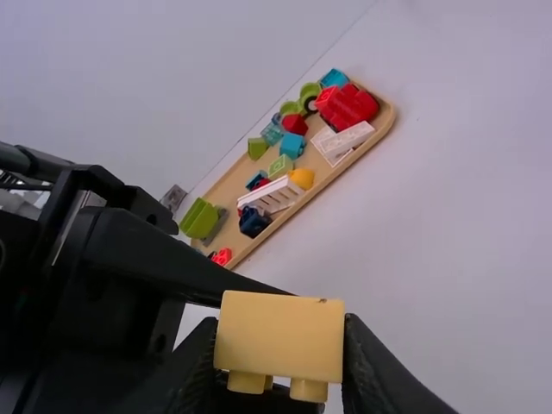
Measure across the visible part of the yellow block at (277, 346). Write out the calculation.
Real size ≈ 3.2 cm
Edge pixels: (215, 341), (343, 352)
Size in pixels = √((343 − 215)² + (352 − 341)²) = 128 px
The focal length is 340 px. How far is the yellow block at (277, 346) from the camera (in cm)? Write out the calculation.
Distance from the camera = focal length × real size ÷ size in pixels = 340 × 3.2 ÷ 128 = 8.5 cm
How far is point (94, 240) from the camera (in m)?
0.106
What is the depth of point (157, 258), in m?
0.106
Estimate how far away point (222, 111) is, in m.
0.738
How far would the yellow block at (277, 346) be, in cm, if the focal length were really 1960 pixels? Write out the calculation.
Distance from the camera = focal length × real size ÷ size in pixels = 1960 × 3.2 ÷ 128 = 49.0 cm
